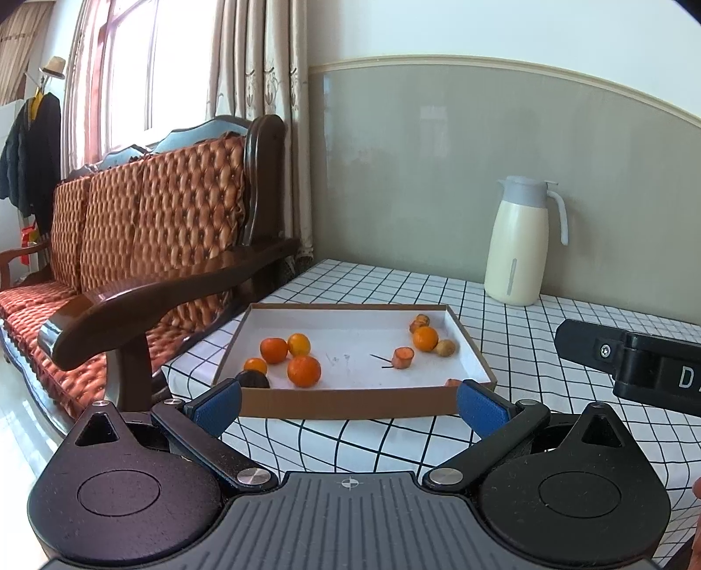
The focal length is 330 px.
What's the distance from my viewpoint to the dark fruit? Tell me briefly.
Approximately 364 mm.

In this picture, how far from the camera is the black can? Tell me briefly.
I don't see a black can.

